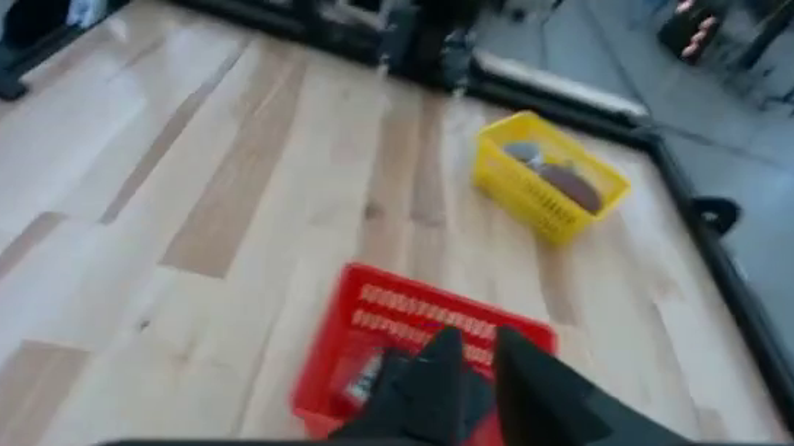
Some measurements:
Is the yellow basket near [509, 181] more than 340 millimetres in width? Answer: no
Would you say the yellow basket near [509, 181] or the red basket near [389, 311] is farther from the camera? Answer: the yellow basket
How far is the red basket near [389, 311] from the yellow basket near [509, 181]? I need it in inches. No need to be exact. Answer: 9 inches
